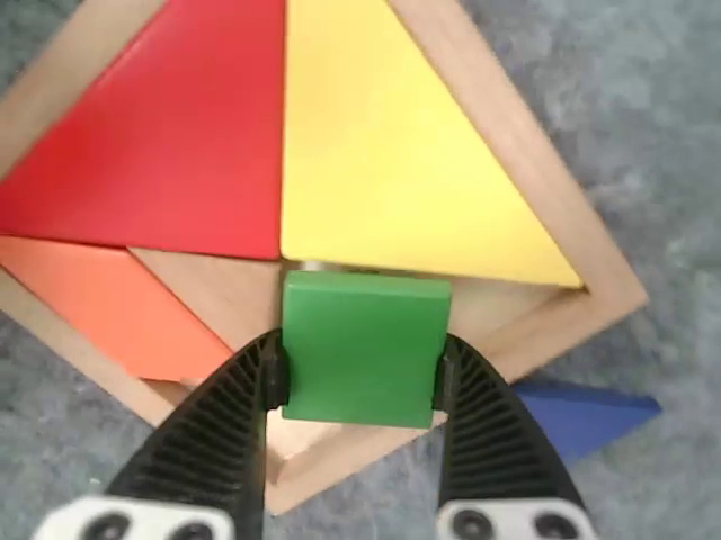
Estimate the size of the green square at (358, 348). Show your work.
Physical size ≈ 3.5 cm
Edges: (283, 343), (439, 354)
Apparent size = √((439 − 283)² + (354 − 343)²) = 156 px
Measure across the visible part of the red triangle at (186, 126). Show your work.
Physical size ≈ 4.6 cm
Edges: (57, 123), (281, 129)
Apparent size = √((281 − 57)² + (129 − 123)²) = 224 px
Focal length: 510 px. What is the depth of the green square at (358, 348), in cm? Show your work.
Depth = focal length × physical size ÷ apparent size = 510 × 3.5 ÷ 156 = 11.4 cm
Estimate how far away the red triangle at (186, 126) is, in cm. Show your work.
Depth = focal length × physical size ÷ apparent size = 510 × 4.6 ÷ 224 = 10.5 cm
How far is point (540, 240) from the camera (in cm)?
11.4
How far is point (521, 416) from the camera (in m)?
0.095
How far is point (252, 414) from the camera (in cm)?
9.7
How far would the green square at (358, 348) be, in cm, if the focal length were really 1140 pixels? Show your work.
Depth = focal length × physical size ÷ apparent size = 1140 × 3.5 ÷ 156 = 25.6 cm
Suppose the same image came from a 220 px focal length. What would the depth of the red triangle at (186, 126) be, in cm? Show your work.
Depth = focal length × physical size ÷ apparent size = 220 × 4.6 ÷ 224 = 4.5 cm
